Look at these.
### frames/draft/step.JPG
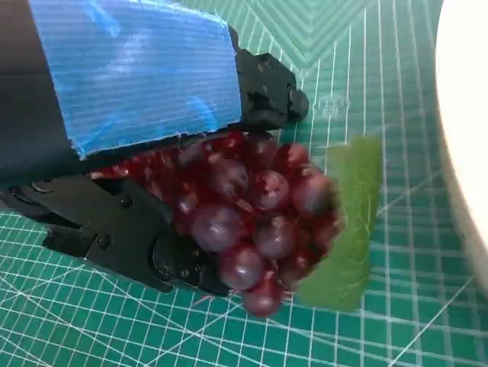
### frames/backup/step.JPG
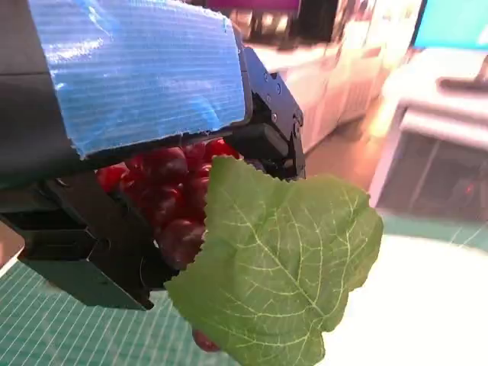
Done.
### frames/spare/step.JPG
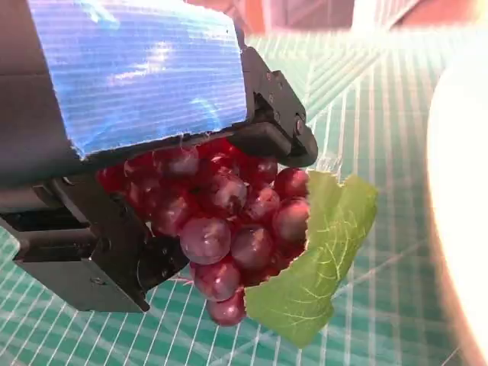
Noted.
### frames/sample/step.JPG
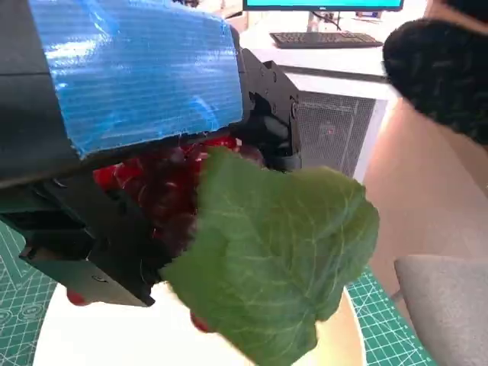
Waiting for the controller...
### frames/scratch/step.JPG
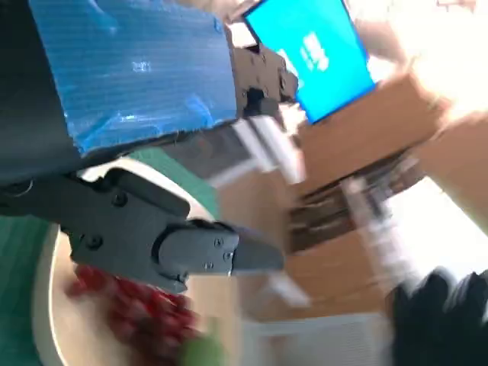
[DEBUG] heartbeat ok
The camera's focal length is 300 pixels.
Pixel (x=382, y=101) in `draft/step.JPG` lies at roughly 16.7cm from the camera.
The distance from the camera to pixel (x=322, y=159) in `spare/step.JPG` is 20.8cm.
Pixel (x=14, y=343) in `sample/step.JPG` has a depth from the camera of 25.9cm.
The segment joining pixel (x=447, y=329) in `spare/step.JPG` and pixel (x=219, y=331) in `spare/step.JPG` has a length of 10.1cm.
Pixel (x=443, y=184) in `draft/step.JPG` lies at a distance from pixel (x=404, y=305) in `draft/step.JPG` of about 5.9cm.
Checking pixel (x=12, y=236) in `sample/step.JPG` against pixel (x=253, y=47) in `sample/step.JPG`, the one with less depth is pixel (x=12, y=236) in `sample/step.JPG`.
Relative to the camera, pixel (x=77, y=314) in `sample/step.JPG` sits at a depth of 23.3cm.
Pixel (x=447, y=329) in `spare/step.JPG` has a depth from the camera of 12.8cm.
